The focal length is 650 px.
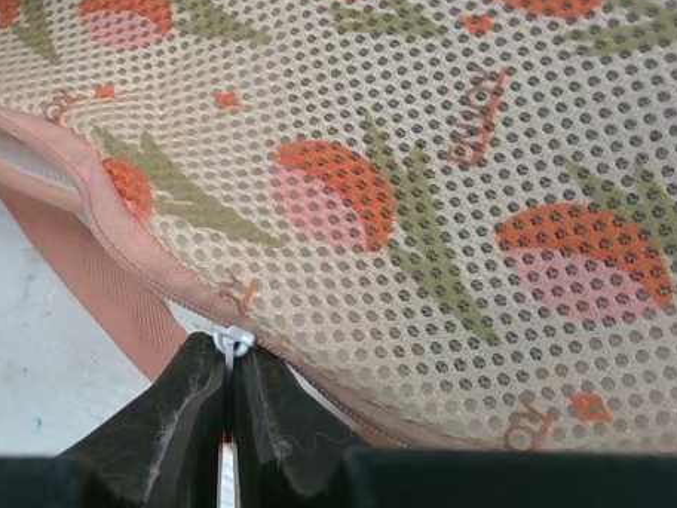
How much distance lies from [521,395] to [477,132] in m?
0.05

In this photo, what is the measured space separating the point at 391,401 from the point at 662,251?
59 mm

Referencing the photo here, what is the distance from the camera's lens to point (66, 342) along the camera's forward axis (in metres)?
0.21

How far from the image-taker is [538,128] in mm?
139

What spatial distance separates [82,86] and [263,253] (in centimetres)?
6.7

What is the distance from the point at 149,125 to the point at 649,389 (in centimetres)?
11.6

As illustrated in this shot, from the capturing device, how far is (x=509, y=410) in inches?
5.04

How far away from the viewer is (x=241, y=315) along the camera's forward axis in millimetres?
128

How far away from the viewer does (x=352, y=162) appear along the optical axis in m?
0.14

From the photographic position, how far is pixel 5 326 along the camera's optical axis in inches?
8.61

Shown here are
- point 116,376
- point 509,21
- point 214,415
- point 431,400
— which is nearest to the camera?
point 214,415

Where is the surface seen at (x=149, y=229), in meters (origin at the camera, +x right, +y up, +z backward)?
(-0.040, 0.005, -0.132)

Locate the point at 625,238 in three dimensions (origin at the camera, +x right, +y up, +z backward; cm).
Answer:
(5.5, 0.3, -13.4)

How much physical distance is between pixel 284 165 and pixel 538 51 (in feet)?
0.19

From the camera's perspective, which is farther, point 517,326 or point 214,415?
point 517,326

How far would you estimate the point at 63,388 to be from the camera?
0.21 m

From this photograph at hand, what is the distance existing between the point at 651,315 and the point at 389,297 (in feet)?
0.16

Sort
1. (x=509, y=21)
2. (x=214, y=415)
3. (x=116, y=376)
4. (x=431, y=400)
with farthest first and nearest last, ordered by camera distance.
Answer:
(x=116, y=376)
(x=509, y=21)
(x=431, y=400)
(x=214, y=415)

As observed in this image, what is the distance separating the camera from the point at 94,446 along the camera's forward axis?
3.11 inches

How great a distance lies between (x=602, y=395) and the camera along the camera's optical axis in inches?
5.01

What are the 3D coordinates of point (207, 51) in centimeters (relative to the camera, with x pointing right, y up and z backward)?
(-3.2, 4.9, -15.4)

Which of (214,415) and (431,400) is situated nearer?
(214,415)

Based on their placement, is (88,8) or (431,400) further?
(88,8)
